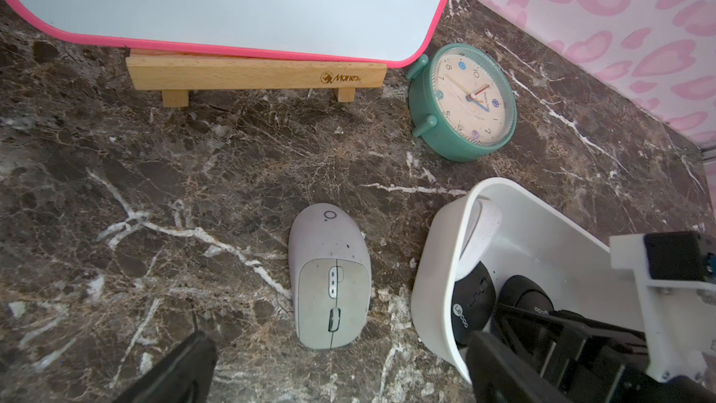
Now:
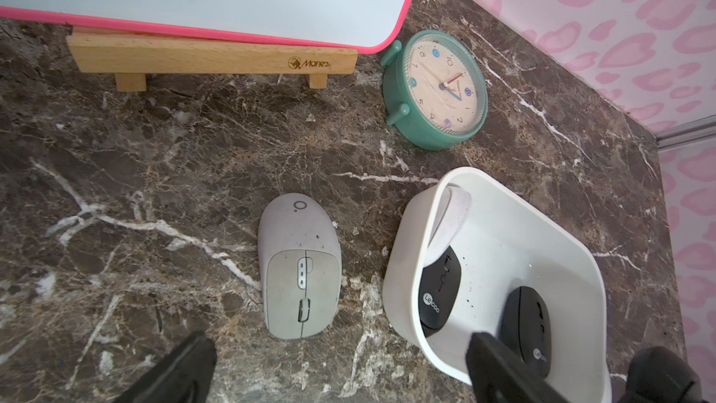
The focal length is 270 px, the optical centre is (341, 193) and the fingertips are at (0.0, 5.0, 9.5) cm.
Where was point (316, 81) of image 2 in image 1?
[344, 95]
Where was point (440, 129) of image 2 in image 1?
[468, 141]
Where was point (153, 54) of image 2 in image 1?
[199, 72]
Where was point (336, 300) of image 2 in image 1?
[366, 311]
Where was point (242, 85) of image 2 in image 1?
[274, 100]
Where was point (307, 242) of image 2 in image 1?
[338, 252]
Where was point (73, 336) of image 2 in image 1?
[118, 336]
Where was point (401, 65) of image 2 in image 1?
[427, 78]
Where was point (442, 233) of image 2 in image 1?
[473, 245]
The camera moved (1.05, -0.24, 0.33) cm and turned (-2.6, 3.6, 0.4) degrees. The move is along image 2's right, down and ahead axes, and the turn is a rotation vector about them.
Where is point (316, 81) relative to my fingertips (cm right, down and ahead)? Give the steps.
Match in image 1: (344, 95)
Lens distortion: small, but non-square pixels can throw off triangulation
Estimated depth ≈ 26.6 cm
Right of the camera ≈ -2.5 cm
Down from the camera ≈ -10.3 cm
From the fingertips = (right, down, depth) - fingertips = (-2.5, -10.3, 26.6) - (0.0, 5.0, 9.5) = (-2.5, -15.3, 17.1) cm
If I closed now, would that point be between the fingertips? no
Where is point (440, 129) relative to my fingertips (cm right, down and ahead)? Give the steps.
Match in image 1: (468, 141)
Lens distortion: small
Corrected for the turn = (468, 141) rotated by (2.6, -3.6, -0.4) degrees = (449, 129)
Parallax in x = 449 - 440 = 9 px, too small to triangulate
Estimated depth ≈ 28.1 cm
Right of the camera ≈ 10.4 cm
Down from the camera ≈ -6.2 cm
From the fingertips = (right, down, depth) - fingertips = (10.4, -6.2, 28.1) - (0.0, 5.0, 9.5) = (10.4, -11.2, 18.6) cm
If I closed now, would that point be between the fingertips? no
